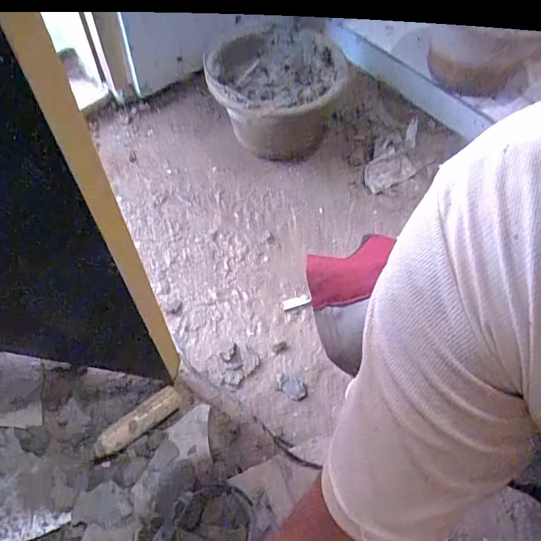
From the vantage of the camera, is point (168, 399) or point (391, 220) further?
point (391, 220)

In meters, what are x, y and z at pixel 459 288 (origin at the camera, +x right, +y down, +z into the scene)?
(0.087, 0.008, 0.218)

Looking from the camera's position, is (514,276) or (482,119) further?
(482,119)

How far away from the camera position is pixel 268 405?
69.9 cm

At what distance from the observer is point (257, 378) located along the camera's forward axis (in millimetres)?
720

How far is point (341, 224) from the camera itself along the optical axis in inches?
34.98

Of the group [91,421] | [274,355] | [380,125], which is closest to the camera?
[91,421]

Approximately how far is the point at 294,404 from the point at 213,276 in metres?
0.257

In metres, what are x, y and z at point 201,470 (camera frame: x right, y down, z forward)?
(-0.092, 0.263, 0.625)

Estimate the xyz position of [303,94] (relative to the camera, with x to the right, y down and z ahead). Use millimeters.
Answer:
(58, -307, 829)

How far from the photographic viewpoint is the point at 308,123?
86.6 centimetres

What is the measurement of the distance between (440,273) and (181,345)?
1.888 ft

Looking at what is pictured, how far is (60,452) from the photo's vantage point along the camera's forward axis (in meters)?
0.642

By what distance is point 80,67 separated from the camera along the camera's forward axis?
109.1cm

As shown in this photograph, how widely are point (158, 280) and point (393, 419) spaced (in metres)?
0.623

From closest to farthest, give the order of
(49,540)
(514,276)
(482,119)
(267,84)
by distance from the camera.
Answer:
(514,276)
(49,540)
(267,84)
(482,119)

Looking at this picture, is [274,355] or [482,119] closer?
[274,355]

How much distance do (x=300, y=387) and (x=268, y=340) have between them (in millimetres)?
90

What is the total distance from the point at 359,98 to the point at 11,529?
91.1 cm

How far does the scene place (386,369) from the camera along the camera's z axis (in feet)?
0.848

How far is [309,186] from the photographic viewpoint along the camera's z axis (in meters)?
0.911

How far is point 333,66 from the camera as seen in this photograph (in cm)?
85.1

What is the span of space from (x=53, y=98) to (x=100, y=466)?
1.691 feet
